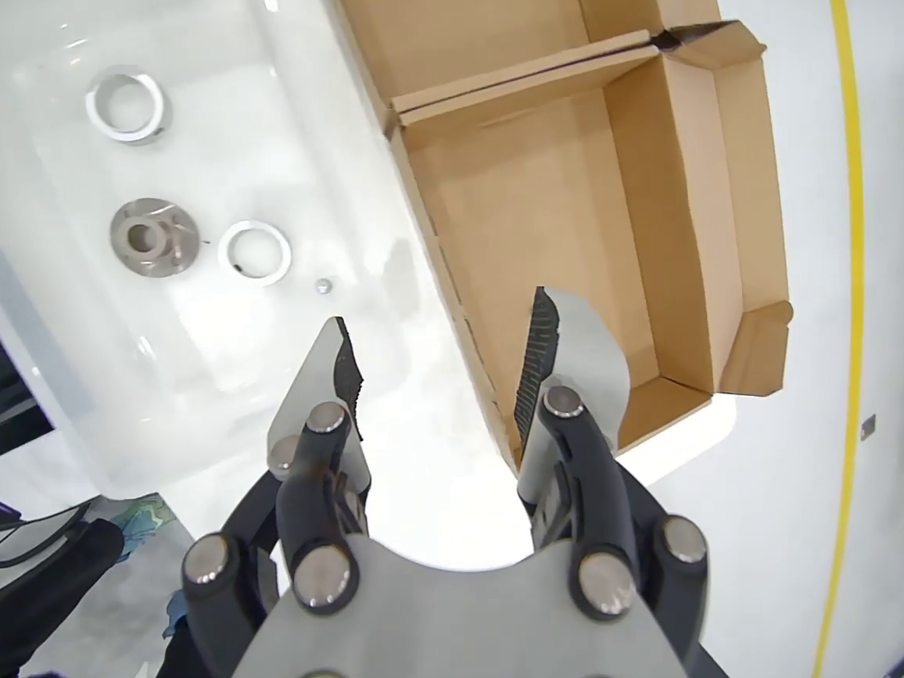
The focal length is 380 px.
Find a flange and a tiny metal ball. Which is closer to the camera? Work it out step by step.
Flange: at (155, 238), depth ≈ 25.3 cm
Tiny metal ball: at (324, 285), depth ≈ 30.6 cm
Compare the depths: 25.3 < 30.6
Closer: flange
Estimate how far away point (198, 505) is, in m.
0.32
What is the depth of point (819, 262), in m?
1.42
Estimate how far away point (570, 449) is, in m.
0.08
